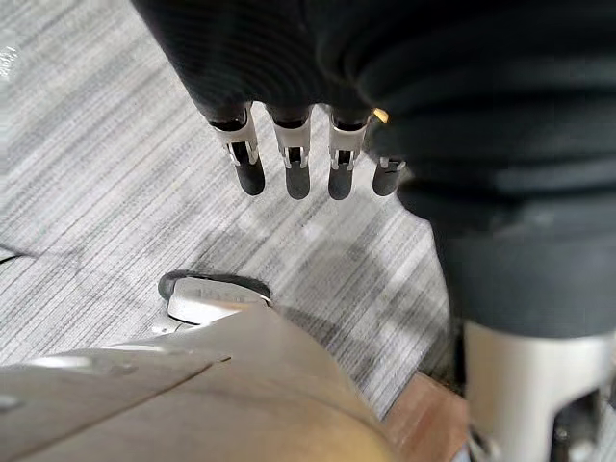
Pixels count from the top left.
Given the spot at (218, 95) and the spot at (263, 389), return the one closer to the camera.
the spot at (218, 95)
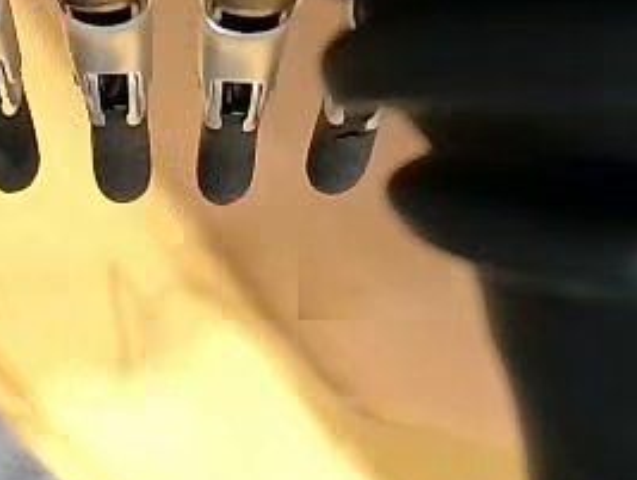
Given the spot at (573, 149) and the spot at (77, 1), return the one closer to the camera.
the spot at (573, 149)
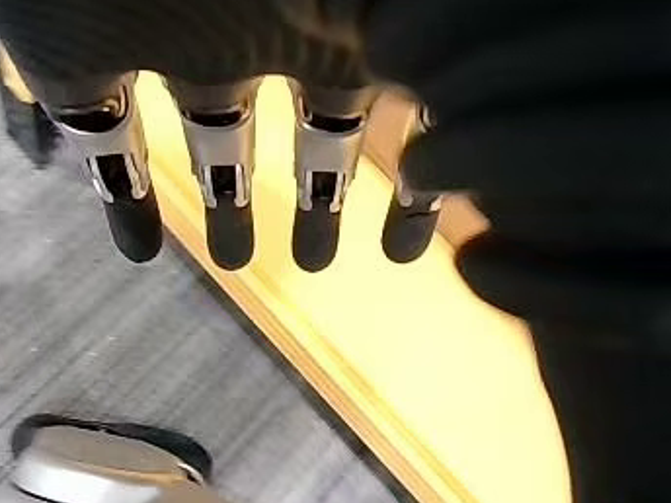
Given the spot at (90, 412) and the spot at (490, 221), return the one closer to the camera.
the spot at (490, 221)
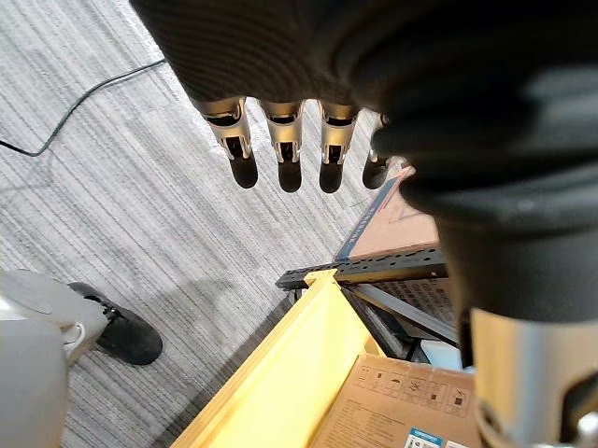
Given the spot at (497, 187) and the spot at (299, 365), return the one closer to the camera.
the spot at (497, 187)
